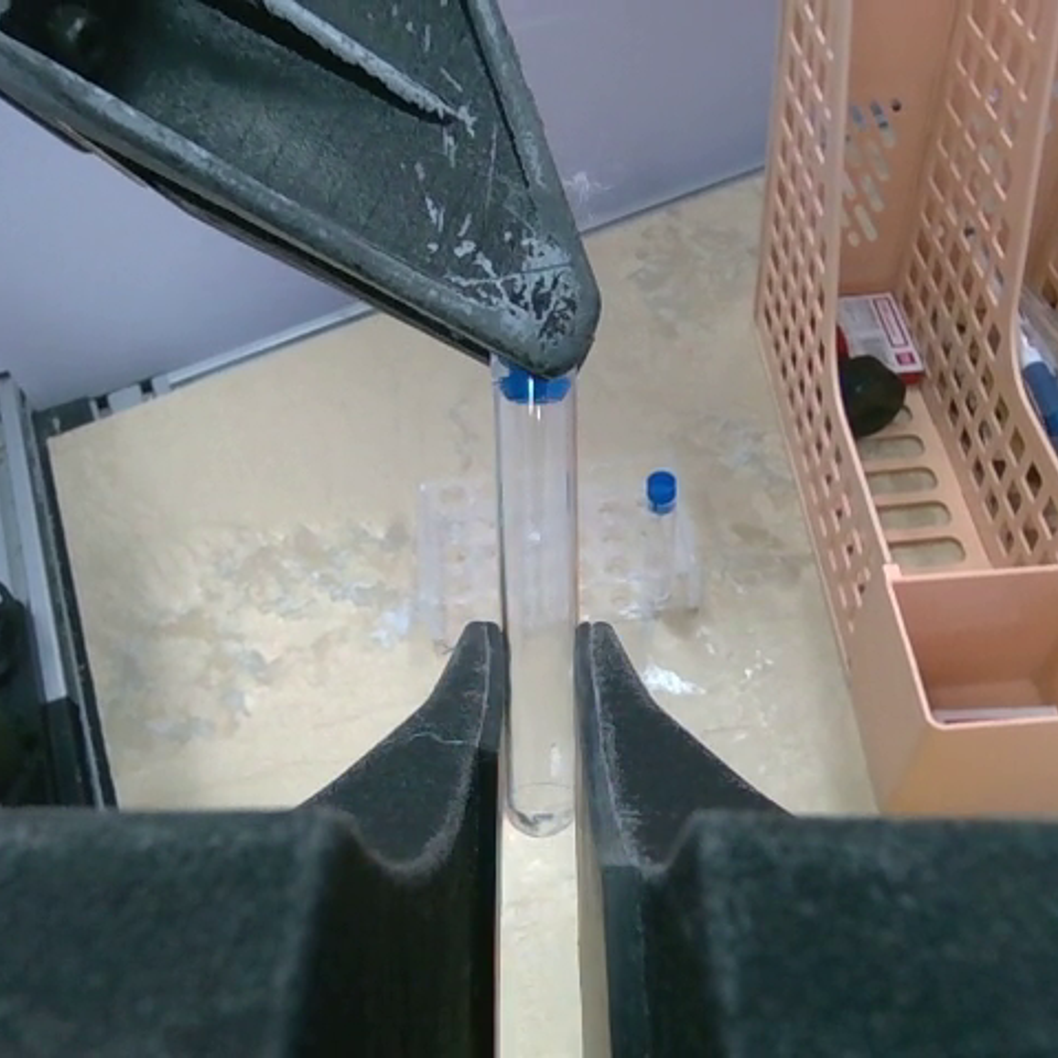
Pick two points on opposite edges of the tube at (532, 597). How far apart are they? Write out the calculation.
True size ≈ 1.1 cm
Endpoints: (503, 598), (576, 596)
Apparent size = √((576 - 503)² + (598 - 596)²) = 73 px
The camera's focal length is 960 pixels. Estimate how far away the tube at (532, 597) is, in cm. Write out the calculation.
Distance from the camera = focal length · true size / apparent size = 960 · 1.1 / 73 = 14.5 cm
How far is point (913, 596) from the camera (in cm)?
36.6
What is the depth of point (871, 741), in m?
0.40
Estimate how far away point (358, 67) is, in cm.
12.2
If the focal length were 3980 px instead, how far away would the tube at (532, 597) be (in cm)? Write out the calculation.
Distance from the camera = focal length · true size / apparent size = 3980 · 1.1 / 73 = 60.0 cm
